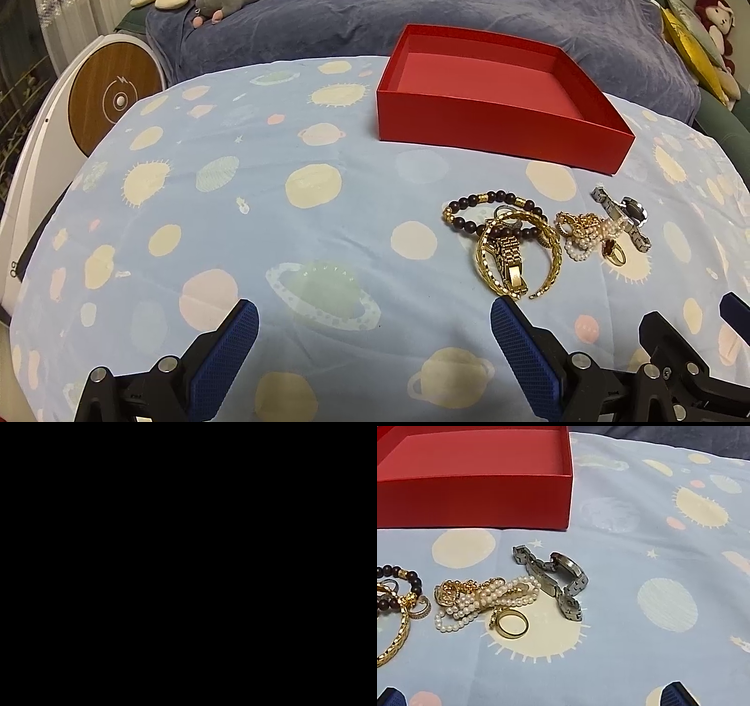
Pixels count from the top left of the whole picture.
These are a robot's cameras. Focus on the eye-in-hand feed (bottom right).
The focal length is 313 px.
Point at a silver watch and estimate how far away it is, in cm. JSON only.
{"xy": [556, 581], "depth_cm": 21.2}
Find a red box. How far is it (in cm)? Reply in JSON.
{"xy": [450, 505], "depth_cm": 23.7}
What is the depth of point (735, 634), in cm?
18.5
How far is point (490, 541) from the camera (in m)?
0.244
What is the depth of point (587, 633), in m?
0.190
